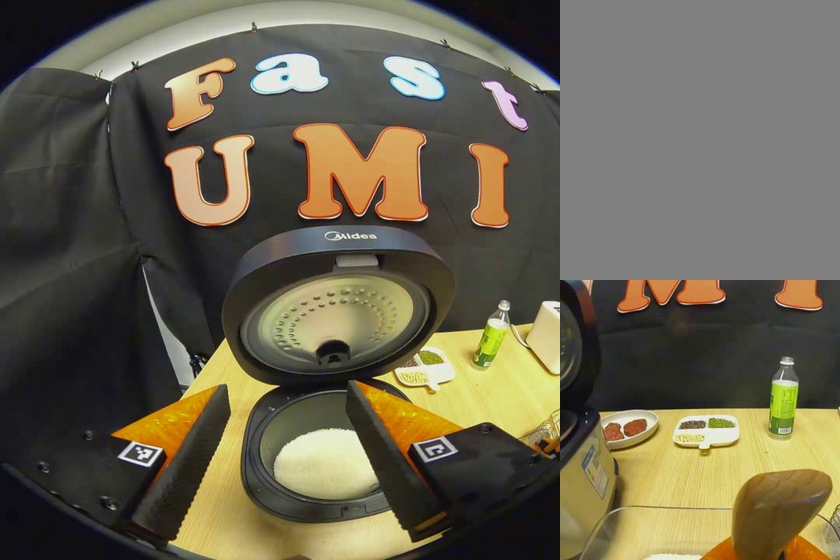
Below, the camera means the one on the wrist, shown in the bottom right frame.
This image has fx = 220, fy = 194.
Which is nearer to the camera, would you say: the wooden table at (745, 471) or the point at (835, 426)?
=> the wooden table at (745, 471)
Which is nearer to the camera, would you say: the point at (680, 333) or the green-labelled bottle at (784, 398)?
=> the green-labelled bottle at (784, 398)
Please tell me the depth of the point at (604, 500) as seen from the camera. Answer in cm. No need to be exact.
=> approx. 27 cm
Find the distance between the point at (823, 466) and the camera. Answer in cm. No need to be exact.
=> approx. 36 cm
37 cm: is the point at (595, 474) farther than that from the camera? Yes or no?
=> no
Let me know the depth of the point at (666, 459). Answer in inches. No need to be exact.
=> approx. 18 in
